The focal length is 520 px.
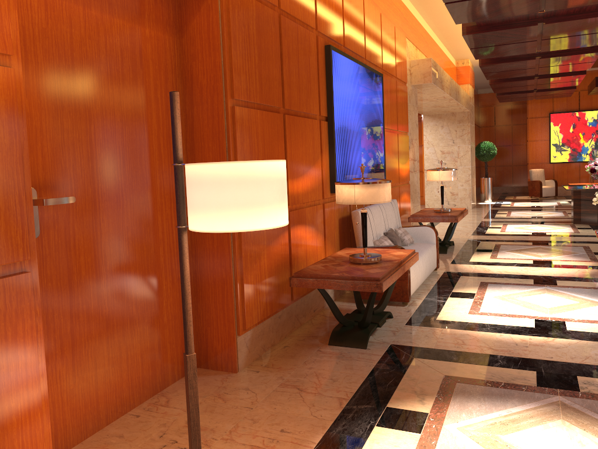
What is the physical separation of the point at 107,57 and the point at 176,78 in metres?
0.63

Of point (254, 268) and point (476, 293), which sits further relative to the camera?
point (476, 293)

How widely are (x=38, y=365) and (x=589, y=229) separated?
9.99 m

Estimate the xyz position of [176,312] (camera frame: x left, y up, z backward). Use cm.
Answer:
(83, -74, -351)

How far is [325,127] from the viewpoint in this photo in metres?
5.07

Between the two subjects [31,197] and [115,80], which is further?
[115,80]

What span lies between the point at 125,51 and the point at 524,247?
699cm

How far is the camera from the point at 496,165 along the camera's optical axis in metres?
20.8

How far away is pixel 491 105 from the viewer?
20663 mm

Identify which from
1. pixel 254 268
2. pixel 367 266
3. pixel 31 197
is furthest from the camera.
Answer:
pixel 367 266

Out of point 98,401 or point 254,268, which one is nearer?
point 98,401

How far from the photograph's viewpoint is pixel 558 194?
18.0m

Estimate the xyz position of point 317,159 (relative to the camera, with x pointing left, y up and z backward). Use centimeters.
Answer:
(-17, 41, -487)

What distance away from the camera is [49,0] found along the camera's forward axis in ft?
8.53

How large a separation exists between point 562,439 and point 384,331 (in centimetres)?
186

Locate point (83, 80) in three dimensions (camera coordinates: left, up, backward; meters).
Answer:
(1.16, 0.67, -2.80)

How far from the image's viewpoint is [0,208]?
1.95 meters

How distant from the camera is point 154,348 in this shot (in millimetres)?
3299

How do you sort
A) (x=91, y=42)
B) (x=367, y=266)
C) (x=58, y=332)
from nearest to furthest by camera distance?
(x=58, y=332) → (x=91, y=42) → (x=367, y=266)

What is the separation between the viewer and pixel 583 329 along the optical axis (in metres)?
4.19

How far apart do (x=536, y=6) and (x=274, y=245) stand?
4.90 metres

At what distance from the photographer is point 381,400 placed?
3.09m

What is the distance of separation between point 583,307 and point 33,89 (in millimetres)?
4786
